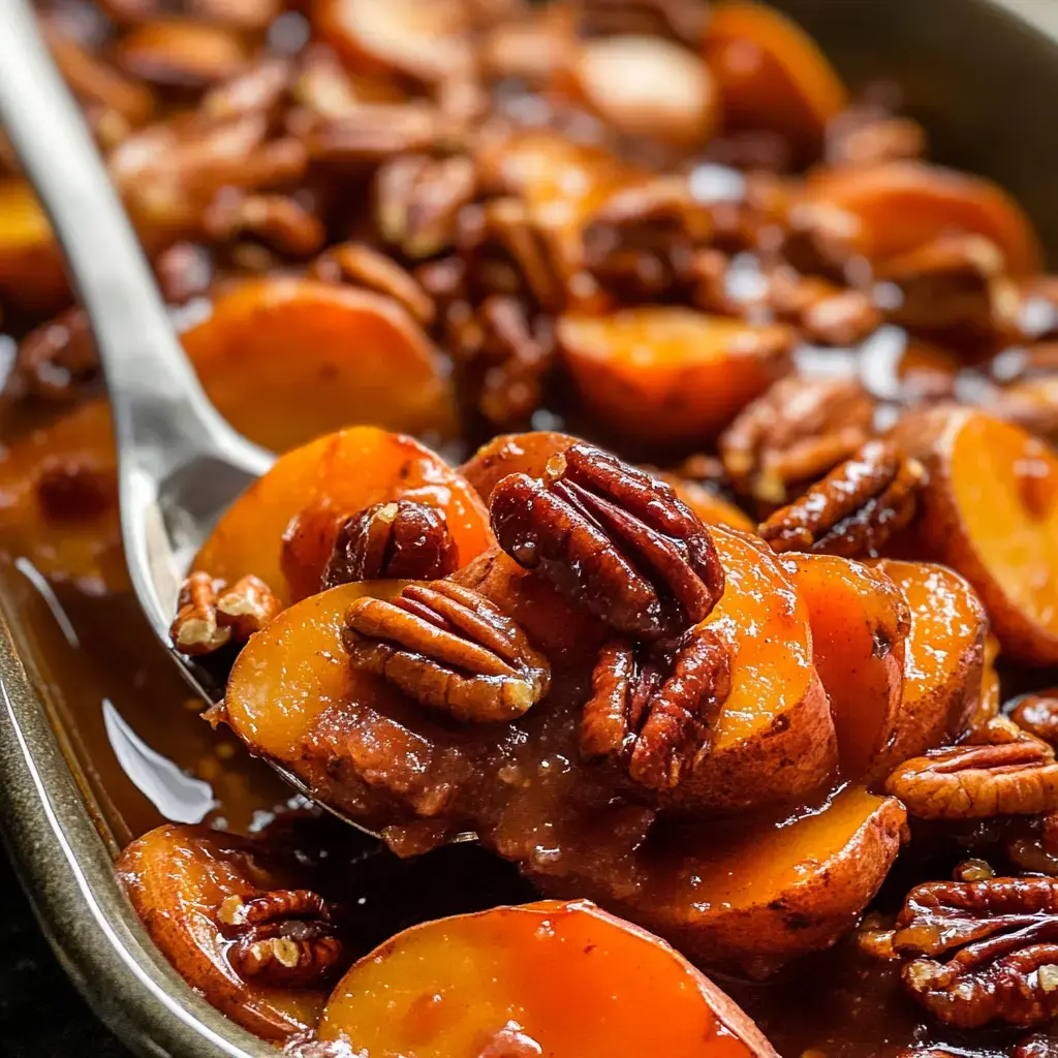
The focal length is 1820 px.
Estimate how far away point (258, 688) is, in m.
0.24
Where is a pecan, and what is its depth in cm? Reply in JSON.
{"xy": [611, 542], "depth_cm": 23.7}
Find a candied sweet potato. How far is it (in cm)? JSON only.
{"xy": [767, 881], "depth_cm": 23.6}
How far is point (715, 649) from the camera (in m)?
0.24
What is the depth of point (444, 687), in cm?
23.2
